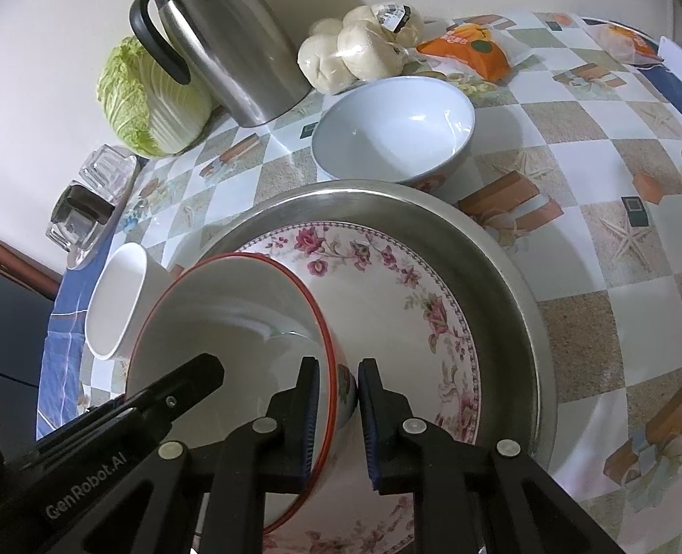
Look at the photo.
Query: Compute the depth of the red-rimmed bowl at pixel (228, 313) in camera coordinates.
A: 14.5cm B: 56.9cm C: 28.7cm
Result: A: 14.5cm
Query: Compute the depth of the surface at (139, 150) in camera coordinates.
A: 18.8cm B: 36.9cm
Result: B: 36.9cm
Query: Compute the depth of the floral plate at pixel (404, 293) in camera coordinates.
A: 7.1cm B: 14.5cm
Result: B: 14.5cm
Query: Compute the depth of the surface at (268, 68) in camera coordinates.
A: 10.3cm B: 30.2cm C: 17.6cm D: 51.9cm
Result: B: 30.2cm
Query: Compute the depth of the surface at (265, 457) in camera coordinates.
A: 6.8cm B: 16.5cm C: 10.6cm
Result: A: 6.8cm
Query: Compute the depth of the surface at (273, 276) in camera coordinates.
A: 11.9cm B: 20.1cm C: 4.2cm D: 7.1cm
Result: A: 11.9cm
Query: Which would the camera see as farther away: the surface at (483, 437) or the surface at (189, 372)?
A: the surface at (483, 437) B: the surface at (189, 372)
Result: B: the surface at (189, 372)
